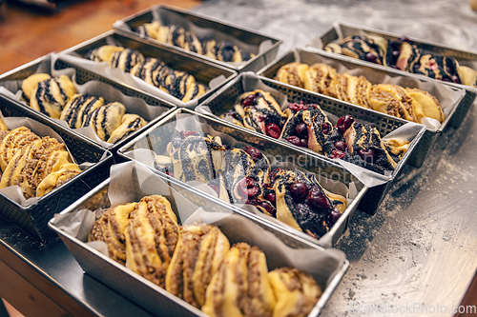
I want to know how far the metal loaf pan at [268, 148] is from the camera.
1: 549 mm 2: 283 mm
1
